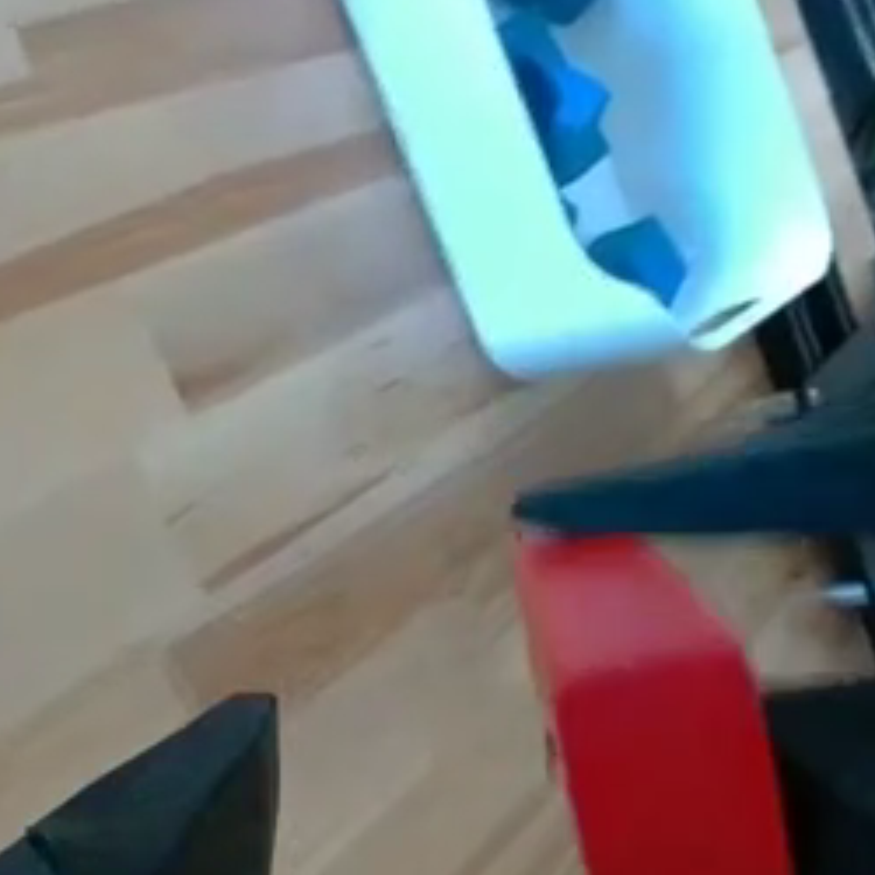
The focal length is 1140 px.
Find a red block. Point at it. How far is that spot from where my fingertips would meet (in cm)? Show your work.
Where the fingertips would meet: at (521, 755), depth ~ 11.0 cm
Red block: at (638, 656), depth ~ 8.4 cm
Forward = object depth - fingertip depth = 8.4 - 11.0 = -2.6 cm
Right of the fingertips ~ 0.6 cm
Down from the fingertips ~ -1.2 cm
Distance = sqrt(forward**2 + right**2 + down**2) = sqrt((-2.6)**2 + 0.6**2 + (-1.2)**2) = 2.9 cm
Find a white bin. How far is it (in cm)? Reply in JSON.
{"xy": [708, 166], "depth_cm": 46.5}
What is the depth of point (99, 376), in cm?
31.1
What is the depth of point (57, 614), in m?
0.292
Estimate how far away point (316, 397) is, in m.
0.364
